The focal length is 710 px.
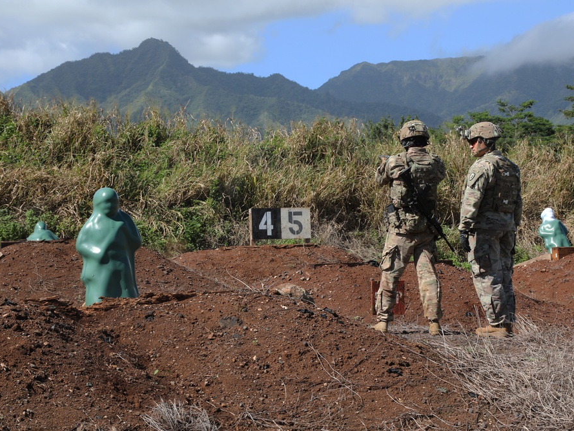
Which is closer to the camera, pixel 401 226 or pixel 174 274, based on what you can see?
pixel 401 226

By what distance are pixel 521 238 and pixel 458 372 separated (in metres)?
9.73

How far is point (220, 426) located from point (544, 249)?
10385 millimetres

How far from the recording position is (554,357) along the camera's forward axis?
157 inches

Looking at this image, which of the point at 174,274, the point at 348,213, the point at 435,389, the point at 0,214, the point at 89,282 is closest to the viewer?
the point at 435,389

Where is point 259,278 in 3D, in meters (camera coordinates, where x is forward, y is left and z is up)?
(8.89, 0.34, -0.79)

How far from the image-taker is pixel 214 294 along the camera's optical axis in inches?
198

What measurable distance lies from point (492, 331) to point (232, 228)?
23.0ft

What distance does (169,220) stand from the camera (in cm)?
1162

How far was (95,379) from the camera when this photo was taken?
378 cm

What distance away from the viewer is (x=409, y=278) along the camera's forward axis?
845 cm

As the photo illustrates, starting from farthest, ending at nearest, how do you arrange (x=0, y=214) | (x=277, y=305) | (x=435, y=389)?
(x=0, y=214) → (x=277, y=305) → (x=435, y=389)

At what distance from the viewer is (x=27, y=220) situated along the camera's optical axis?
1087 centimetres

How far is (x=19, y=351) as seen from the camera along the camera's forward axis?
3.88m

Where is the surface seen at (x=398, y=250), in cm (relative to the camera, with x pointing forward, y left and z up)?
(570, -89, -28)

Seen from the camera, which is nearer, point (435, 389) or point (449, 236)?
point (435, 389)

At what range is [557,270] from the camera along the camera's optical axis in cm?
1000

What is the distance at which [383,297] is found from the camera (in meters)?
5.67

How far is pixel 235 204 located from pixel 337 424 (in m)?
9.12

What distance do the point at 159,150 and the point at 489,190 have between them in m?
8.92

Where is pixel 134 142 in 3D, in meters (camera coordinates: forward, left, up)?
(13.89, 3.00, 1.44)

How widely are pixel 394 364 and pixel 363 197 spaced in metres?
9.06

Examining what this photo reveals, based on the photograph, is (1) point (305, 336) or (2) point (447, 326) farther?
(2) point (447, 326)
